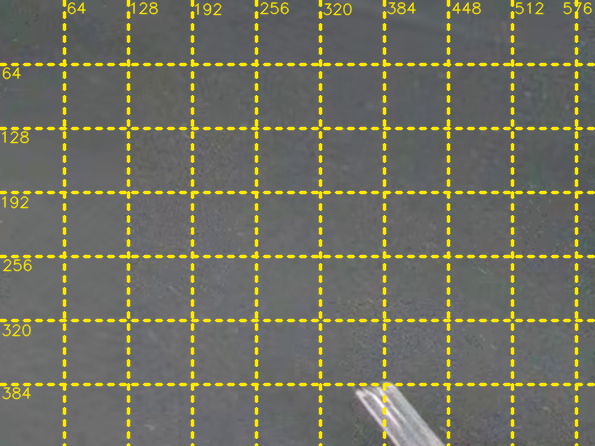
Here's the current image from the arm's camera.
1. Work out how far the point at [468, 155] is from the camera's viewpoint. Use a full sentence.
The z-distance from the camera to the point at [468, 155] is 48.0 cm.
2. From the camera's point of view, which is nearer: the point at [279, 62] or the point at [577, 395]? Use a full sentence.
Between the point at [279, 62] and the point at [577, 395], the one closer to the camera is the point at [577, 395].
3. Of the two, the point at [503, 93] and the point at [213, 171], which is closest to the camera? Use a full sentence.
Out of the point at [503, 93] and the point at [213, 171], closest to the camera is the point at [213, 171].
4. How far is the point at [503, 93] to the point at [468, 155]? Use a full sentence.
Measured in 3D, the distance from the point at [503, 93] to the point at [468, 155] is 6.0 cm.
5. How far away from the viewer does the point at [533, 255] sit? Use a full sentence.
From the lens, the point at [533, 255] is about 43.6 cm away.
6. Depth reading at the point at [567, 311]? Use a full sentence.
Looking through the camera, the point at [567, 311] is about 41.3 cm away.
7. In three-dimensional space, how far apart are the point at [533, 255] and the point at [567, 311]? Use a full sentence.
The 3D distance between the point at [533, 255] and the point at [567, 311] comes to 3.2 cm.
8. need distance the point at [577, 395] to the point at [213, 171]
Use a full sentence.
The real-world distance between the point at [577, 395] and the point at [213, 171] is approximately 16.4 cm.
